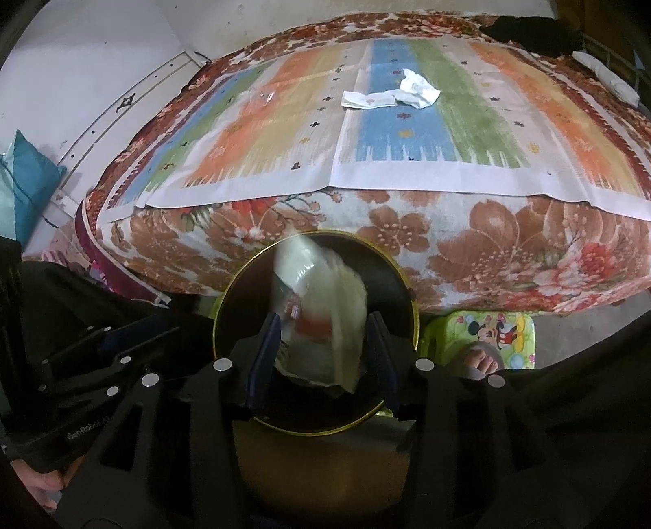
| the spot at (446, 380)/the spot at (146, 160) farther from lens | the spot at (146, 160) |
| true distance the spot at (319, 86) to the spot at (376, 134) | 298 millimetres |
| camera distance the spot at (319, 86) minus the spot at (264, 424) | 259 millimetres |
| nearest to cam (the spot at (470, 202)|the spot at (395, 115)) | the spot at (470, 202) |
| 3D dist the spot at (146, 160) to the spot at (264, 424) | 748 millimetres |
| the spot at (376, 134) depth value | 302 millimetres |
